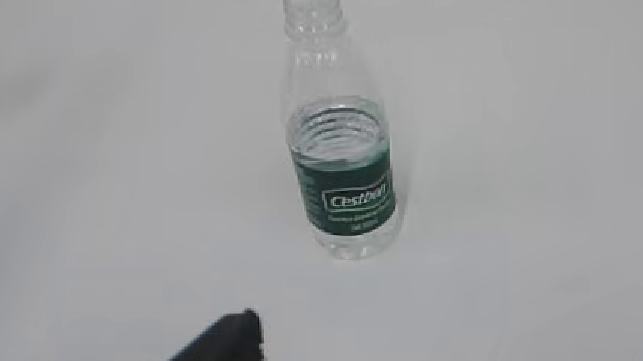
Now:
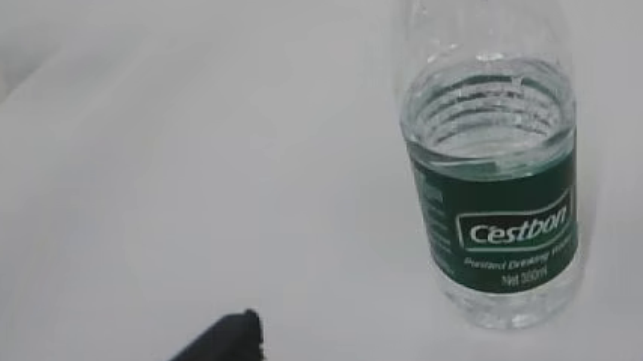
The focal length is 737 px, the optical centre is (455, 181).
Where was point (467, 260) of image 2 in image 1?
[329, 217]
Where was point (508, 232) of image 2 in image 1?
[352, 199]
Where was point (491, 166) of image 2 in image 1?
[342, 162]
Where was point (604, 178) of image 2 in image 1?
[415, 160]
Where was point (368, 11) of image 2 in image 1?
[239, 37]
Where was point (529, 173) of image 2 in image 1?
[364, 165]
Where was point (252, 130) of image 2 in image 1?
[162, 135]
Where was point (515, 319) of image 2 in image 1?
[363, 251]
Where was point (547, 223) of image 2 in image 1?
[375, 193]
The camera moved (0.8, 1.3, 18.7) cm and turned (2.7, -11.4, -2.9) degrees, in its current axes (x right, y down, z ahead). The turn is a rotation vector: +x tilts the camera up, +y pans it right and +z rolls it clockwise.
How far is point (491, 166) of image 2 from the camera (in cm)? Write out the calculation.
Same point in image 1: (342, 162)
Lens distortion: small
Corrected for the turn = (342, 162) rotated by (-2.7, 11.4, 2.9) degrees = (490, 195)
Shift in y = 195 - 166 = 29 px
Pixels from centre = 195 - 181 = 14 px
Depth = (focal length * move down - pixels from centre * move ahead) / shift = (737 * 1.3 - 14 * 18.7) / 29 = (958.1 - 261.8) / 29 = 696.3 / 29 = 24.0 cm
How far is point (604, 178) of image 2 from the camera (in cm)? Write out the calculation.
Same point in image 1: (415, 160)
Lens distortion: small
Corrected for the turn = (415, 160) rotated by (-2.7, 11.4, 2.9) degrees = (563, 197)
Shift in x = 563 - 604 = -41 px
Pixels from centre = 563 - 455 = 108 px
Depth = (focal length * move right - pixels from centre * move ahead) / shift = (737 * 0.8 - 108 * 18.7) / (-41) = (589.6 - 2019.6) / (-41) = -1430 / (-41) = 34.9 cm
